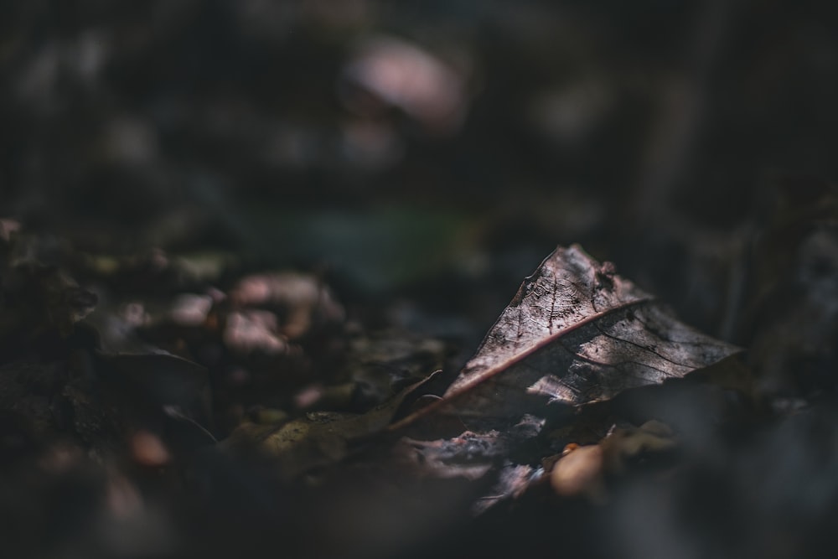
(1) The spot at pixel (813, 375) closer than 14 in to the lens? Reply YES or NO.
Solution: YES
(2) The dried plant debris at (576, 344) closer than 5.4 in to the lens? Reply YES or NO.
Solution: NO
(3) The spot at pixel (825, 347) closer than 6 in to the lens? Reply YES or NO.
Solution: NO
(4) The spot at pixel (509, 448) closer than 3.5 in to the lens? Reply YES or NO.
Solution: NO
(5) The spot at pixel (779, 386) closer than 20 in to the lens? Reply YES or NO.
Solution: YES
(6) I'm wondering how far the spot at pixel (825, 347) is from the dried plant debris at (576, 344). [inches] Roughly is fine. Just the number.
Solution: 2
